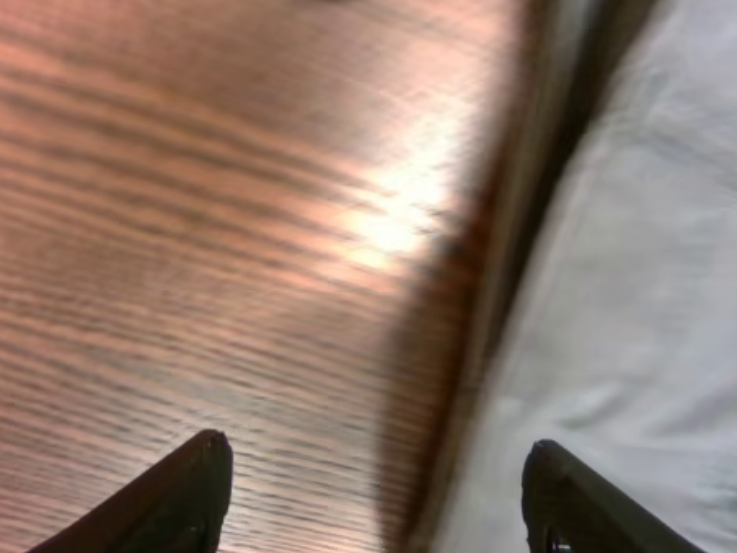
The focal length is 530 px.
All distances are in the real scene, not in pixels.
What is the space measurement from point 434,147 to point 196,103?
62 millimetres

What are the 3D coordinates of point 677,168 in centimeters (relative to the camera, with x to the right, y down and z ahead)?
(8.9, -3.1, 14.9)

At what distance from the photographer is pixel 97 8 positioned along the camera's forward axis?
128mm

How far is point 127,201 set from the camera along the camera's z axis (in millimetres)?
138

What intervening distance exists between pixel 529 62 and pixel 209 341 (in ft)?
0.377

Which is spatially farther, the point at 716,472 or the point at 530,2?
the point at 716,472

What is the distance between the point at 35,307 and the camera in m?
0.141

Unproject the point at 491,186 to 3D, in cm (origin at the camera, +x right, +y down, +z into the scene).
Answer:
(3.4, -2.5, 14.5)

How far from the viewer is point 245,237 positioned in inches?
5.60

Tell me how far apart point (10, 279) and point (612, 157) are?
0.166 m

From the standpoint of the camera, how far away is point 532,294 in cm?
15.3

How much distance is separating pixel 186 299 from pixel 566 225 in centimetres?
10.8

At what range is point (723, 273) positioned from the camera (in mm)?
157

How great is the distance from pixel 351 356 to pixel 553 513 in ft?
0.261

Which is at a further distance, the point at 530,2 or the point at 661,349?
the point at 661,349

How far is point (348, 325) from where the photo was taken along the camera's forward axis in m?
0.150

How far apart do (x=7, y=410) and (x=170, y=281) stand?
0.058 m

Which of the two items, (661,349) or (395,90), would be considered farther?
(661,349)

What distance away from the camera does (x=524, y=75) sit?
0.140 metres

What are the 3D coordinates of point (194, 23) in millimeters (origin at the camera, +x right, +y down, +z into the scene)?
(-43, -62, 130)

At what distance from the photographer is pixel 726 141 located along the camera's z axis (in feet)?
0.488
